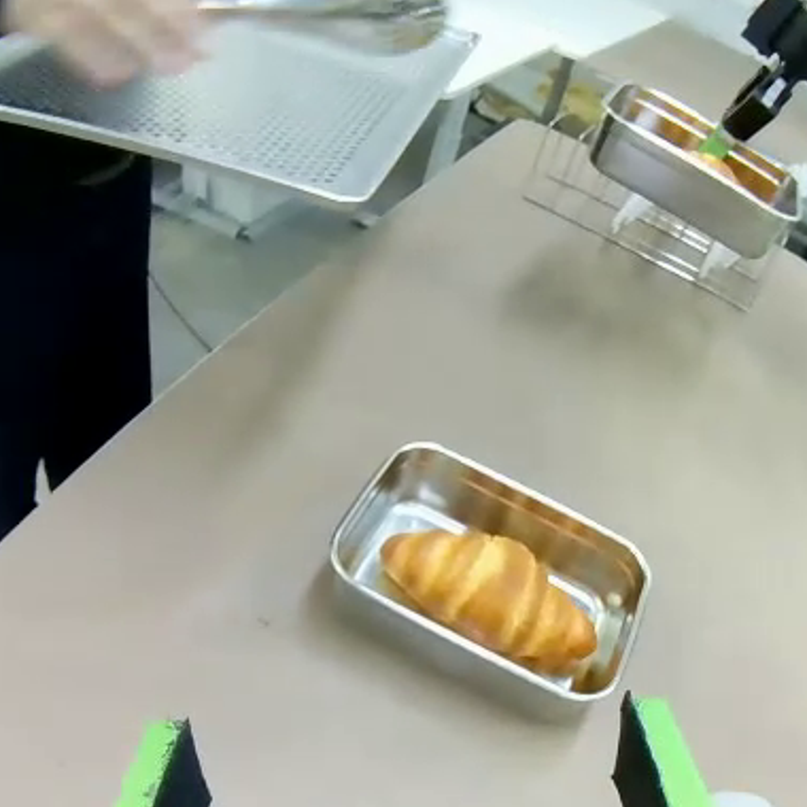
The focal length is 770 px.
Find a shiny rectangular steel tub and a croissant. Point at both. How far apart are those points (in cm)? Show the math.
Shiny rectangular steel tub: pixel (427, 489), depth ≈ 50.8 cm
Croissant: pixel (481, 585), depth ≈ 45.6 cm
Gap in the image plane ≈ 6.5 cm
Depth gap = 50.8 − 45.6 = 5.2 cm
Total distance = √(gap in the image plane² + depth gap²) = √(6.5² + 5.2²) = 8.3 cm
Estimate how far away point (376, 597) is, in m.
0.438
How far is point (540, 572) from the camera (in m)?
0.476
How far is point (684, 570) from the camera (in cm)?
55.2
